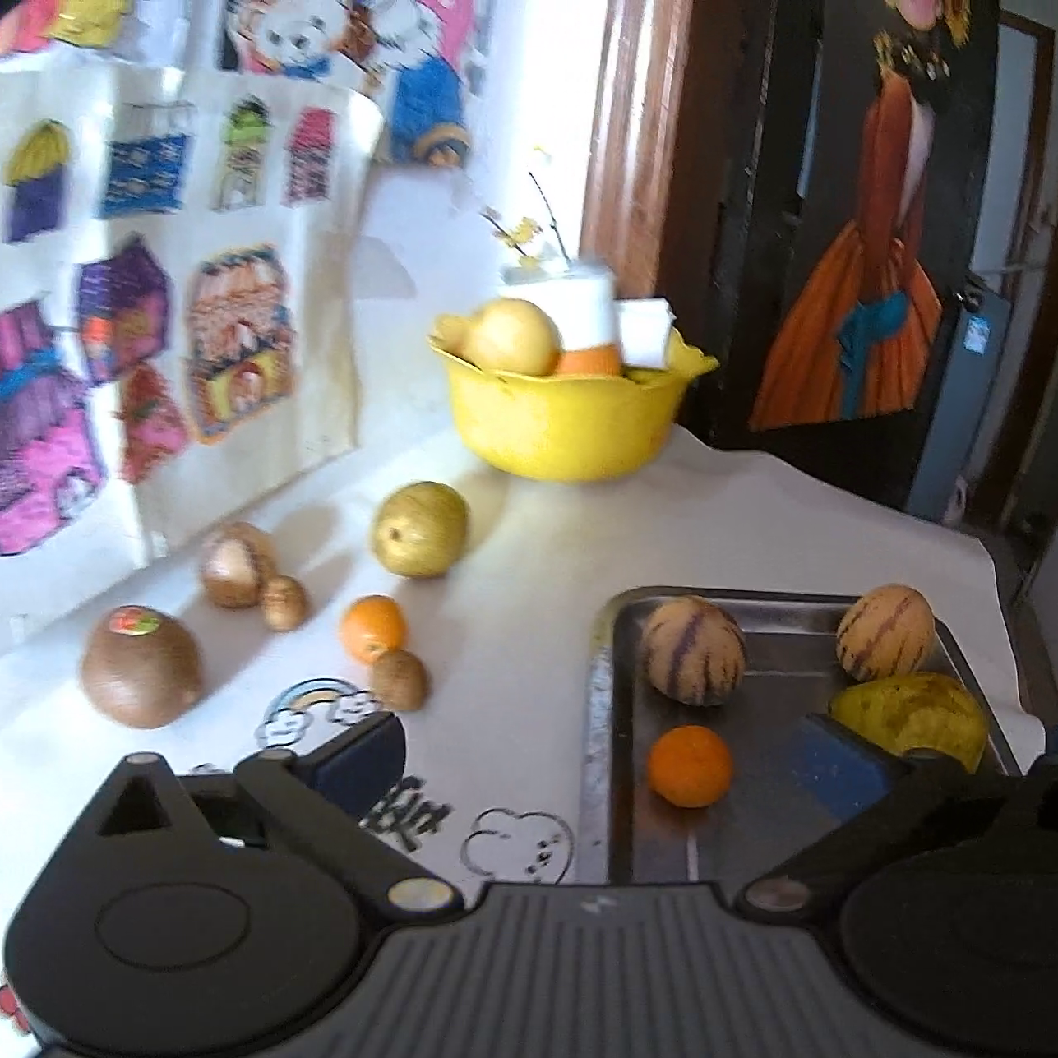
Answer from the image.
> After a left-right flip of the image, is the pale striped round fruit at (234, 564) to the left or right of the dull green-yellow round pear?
right
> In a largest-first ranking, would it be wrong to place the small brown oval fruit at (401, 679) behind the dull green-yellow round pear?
no
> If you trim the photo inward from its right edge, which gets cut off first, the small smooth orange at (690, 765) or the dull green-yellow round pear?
the small smooth orange
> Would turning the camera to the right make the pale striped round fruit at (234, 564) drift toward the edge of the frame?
yes
